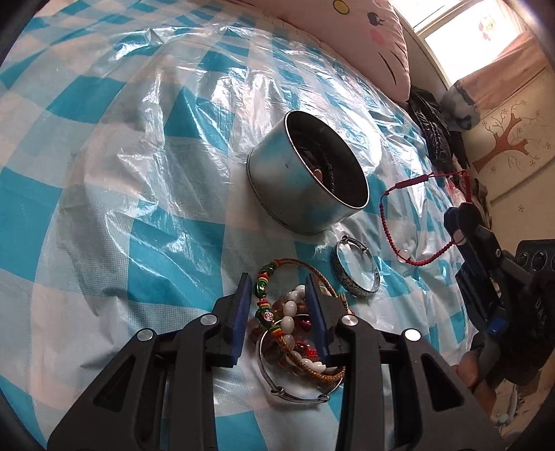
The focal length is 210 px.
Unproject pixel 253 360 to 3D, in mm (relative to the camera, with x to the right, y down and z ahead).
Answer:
(-11, 67, 91)

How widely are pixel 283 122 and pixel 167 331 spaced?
139 mm

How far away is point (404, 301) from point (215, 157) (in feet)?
0.753

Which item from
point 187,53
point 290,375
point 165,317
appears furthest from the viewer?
point 187,53

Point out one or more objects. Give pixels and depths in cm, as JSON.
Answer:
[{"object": "metal tin", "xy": [305, 180], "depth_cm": 13.0}]

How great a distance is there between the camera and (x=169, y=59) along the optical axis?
0.143 meters

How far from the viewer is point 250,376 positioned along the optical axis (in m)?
0.083

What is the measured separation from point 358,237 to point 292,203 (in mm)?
106

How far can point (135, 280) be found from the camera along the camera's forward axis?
0.071 m

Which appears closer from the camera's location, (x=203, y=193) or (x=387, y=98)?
(x=203, y=193)

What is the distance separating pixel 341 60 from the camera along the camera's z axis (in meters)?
0.579

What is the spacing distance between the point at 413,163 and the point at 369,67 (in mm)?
505

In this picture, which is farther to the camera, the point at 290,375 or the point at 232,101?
the point at 232,101

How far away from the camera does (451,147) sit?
31.23 inches

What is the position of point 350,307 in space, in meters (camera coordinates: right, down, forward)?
(0.059, 0.065, 0.154)

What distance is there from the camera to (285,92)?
0.242 metres

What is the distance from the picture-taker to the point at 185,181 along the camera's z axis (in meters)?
0.122

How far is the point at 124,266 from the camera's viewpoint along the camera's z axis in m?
0.070
